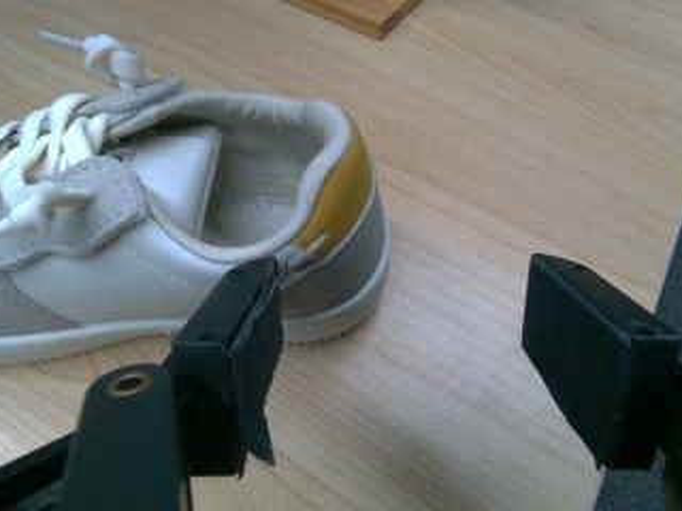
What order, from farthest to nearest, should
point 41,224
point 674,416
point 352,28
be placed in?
point 352,28 > point 41,224 > point 674,416

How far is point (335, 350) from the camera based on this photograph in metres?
0.152

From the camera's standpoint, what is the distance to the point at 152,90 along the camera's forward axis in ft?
0.396

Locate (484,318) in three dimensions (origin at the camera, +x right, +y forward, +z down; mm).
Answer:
(50, 158, 22)

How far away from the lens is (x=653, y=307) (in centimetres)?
16.1

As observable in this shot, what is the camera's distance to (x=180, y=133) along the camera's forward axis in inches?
5.22

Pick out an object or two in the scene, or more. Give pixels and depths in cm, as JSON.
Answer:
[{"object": "pale wooden bench", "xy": [510, 137], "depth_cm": 20.5}]

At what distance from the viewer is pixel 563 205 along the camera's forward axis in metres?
0.185

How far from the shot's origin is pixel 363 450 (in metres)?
0.136

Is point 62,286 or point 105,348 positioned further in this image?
point 105,348

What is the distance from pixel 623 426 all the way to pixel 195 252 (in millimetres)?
89

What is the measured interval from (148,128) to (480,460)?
0.442ft

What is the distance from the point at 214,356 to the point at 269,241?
0.146 ft

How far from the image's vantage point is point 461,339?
6.08 inches

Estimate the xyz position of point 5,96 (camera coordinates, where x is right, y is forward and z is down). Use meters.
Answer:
(-0.148, 0.212, -0.070)

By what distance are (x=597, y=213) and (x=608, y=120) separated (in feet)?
0.196

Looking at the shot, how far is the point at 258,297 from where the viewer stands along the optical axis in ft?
0.269

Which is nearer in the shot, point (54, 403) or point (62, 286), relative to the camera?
point (62, 286)
